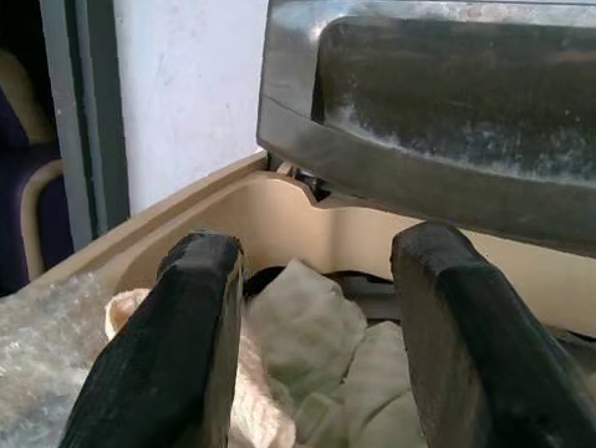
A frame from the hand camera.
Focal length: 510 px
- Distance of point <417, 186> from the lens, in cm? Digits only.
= 43.0
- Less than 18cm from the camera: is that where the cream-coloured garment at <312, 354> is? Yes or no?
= no
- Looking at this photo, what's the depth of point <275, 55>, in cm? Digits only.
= 46.1
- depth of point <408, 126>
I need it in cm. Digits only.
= 42.5
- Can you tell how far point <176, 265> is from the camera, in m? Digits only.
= 0.078
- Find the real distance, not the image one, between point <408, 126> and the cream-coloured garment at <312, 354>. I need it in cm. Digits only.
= 20.4
